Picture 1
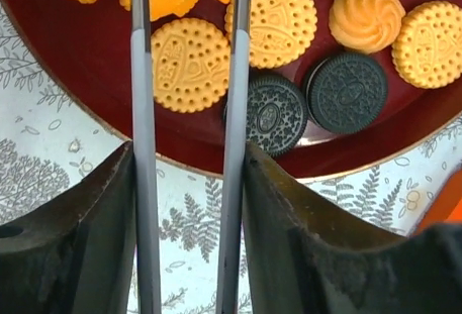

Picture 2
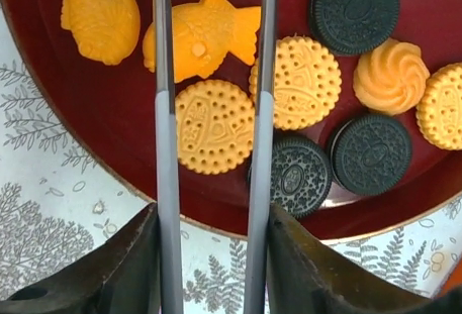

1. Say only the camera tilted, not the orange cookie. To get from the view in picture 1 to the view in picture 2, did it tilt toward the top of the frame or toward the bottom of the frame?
toward the top of the frame
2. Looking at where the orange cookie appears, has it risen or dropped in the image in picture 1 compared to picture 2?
risen
